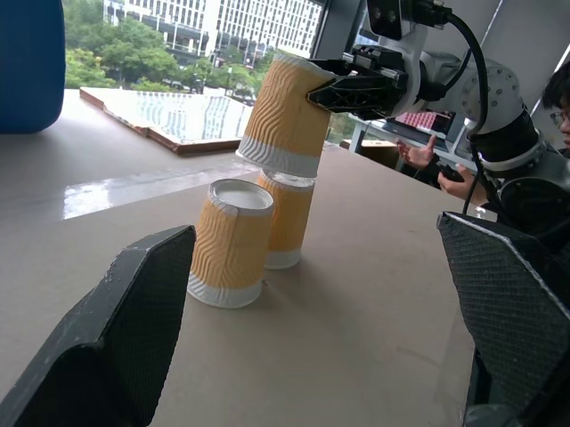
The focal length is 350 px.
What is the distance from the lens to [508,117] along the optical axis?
0.37 meters

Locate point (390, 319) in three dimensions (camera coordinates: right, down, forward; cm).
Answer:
(9.3, 9.4, 31.6)

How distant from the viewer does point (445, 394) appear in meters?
0.25

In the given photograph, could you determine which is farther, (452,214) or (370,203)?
(370,203)

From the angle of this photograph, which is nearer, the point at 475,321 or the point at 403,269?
the point at 475,321

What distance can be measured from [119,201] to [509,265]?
0.38 m

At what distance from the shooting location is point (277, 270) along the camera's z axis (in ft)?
1.11

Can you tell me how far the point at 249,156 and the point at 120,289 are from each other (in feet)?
0.79

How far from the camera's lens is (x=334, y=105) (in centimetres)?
28.2

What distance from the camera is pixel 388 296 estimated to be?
1.147ft

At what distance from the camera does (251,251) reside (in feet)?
0.88

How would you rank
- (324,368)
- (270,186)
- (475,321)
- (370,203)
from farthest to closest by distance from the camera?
(370,203) → (270,186) → (324,368) → (475,321)

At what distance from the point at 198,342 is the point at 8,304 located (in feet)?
0.40

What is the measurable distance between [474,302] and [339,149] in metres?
0.80

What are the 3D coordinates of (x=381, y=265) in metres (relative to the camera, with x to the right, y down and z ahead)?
(0.108, 0.057, 0.402)

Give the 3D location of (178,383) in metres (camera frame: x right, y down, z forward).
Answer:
(-0.064, 0.099, 0.205)

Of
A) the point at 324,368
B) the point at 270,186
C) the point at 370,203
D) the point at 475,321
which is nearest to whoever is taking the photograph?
the point at 475,321

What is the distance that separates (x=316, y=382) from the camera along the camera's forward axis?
9.15 inches

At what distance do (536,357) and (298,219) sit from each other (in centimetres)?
27.3

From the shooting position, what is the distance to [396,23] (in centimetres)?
30.1

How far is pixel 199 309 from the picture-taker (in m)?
0.27

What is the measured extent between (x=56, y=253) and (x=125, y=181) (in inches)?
6.26

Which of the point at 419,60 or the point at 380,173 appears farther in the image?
the point at 380,173
